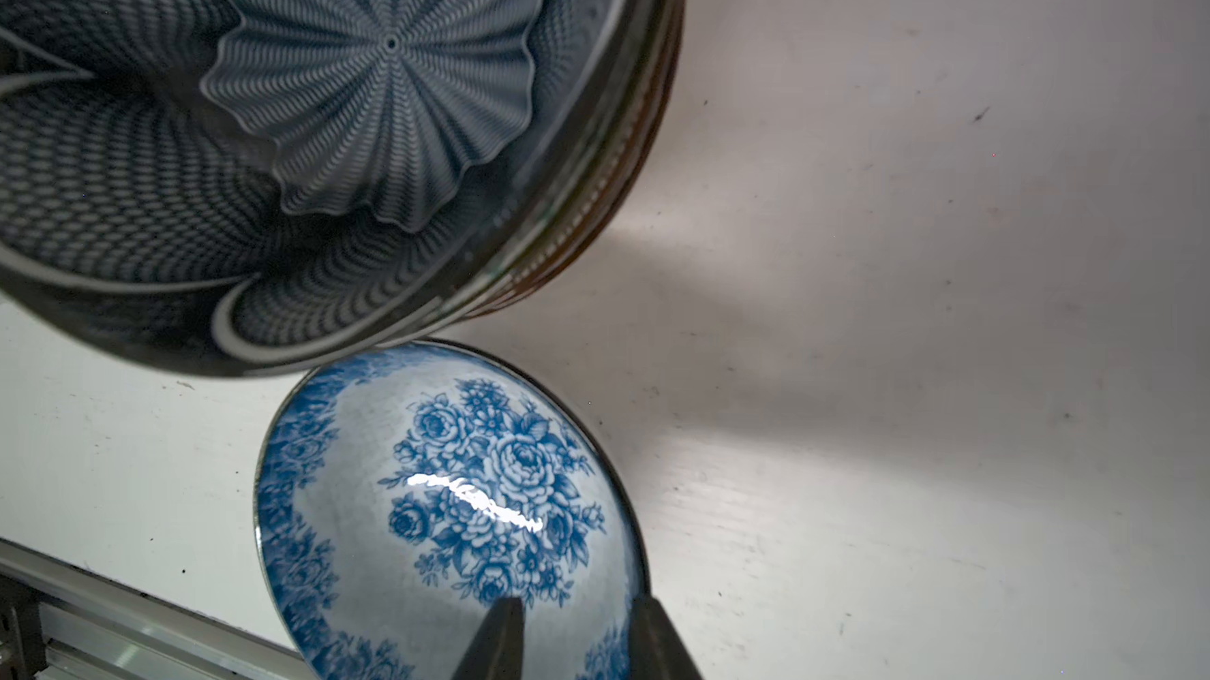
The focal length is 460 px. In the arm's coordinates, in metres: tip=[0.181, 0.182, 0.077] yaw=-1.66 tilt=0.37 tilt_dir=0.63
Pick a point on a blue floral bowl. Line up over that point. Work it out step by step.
Blue floral bowl: pixel (442, 498)
Where the gripper would land: (608, 502)
Error right in the image ≈ -0.064 m
Error up in the image ≈ -0.011 m
Image right, in the arm's axes = (cos(yaw), sin(yaw)) = (cos(-1.66), sin(-1.66)) = (-0.089, -0.996)
Image up, in the arm's axes = (-sin(yaw), cos(yaw)) = (0.996, -0.089)
Move = error right * image right + error up * image up = -0.064 * (-0.089, -0.996) + (-0.011) * (0.996, -0.089) = (-0.005, 0.065) m
Target = tip + move = (0.181, 0.182) + (-0.005, 0.065) = (0.176, 0.247) m
Distance to move = sqrt((-0.005)^2 + 0.065^2) = 0.065 m
Lined up already (within 0.02 m)? 0.065 >= 0.02, so no
